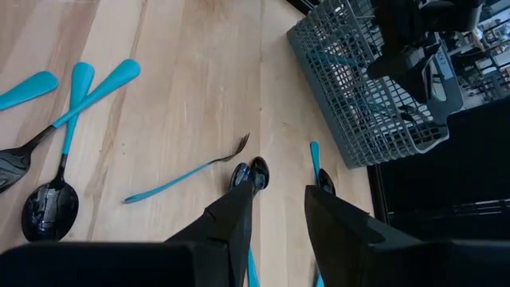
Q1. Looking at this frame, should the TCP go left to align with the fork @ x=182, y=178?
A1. Yes.

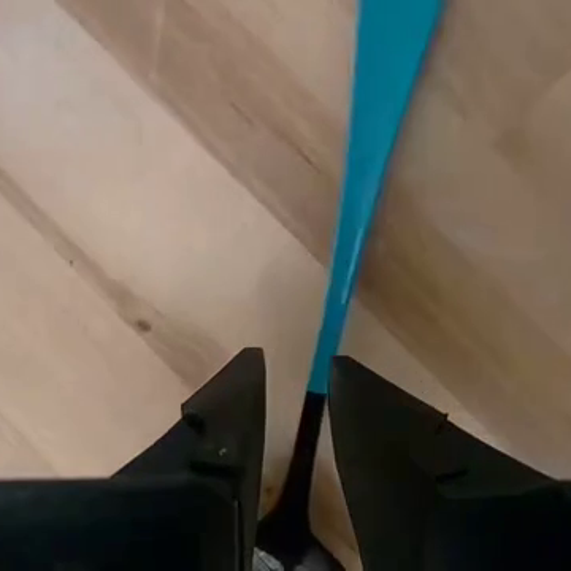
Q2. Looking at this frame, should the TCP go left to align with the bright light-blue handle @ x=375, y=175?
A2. No.

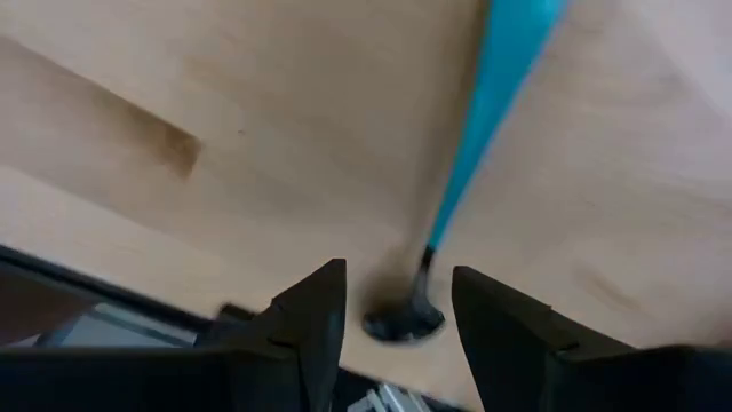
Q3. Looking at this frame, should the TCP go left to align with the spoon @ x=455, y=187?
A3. No.

